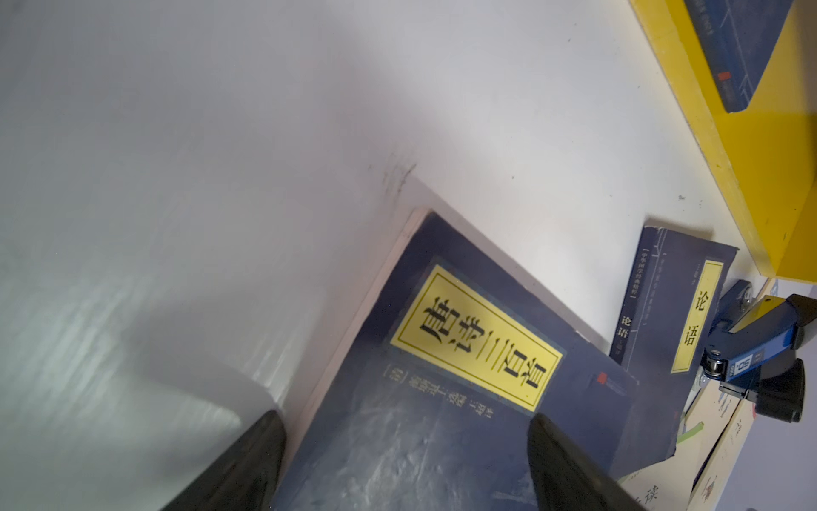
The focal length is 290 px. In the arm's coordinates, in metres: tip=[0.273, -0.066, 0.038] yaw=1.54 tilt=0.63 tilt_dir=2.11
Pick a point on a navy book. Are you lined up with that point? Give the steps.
Navy book: at (682, 265)
Spot straight below the gripper: (393, 409)
Offset right in the picture ≈ 0.242 m
Offset up in the picture ≈ 0.029 m
Picture right, in the arm's axes = (cos(yaw), sin(yaw)) = (cos(1.54), sin(1.54)) = (0.031, 1.000)
Picture up, in the arm's axes = (-sin(yaw), cos(yaw)) = (-1.000, 0.031)
Move = offset right × picture right + offset up × picture up = 0.242 × (0.031, 1.000) + 0.029 × (-1.000, 0.031) = (-0.021, 0.243) m
New position = tip + move = (0.273, -0.066) + (-0.021, 0.243) = (0.252, 0.177) m
Distance to move = √((-0.021)² + 0.243²) = 0.244 m
Lined up (within 0.02 m)? 0.244 ≥ 0.02, so no
